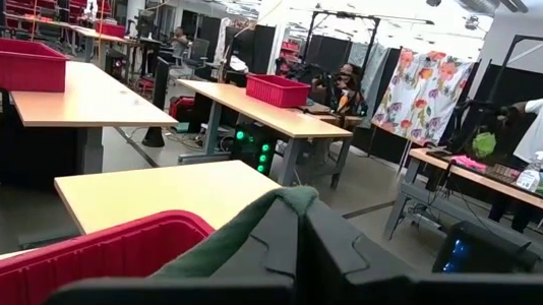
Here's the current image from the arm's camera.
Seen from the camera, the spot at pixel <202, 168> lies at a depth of 1.32m.
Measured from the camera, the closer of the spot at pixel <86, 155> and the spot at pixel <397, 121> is the spot at pixel <86, 155>.
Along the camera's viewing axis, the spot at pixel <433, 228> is 2.82m out.
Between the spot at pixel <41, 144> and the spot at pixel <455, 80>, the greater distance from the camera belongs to the spot at pixel <455, 80>.
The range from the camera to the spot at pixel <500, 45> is 4.88m.
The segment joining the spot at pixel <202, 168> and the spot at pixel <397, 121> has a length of 4.61m.
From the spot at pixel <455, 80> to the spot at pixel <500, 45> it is 0.91m.
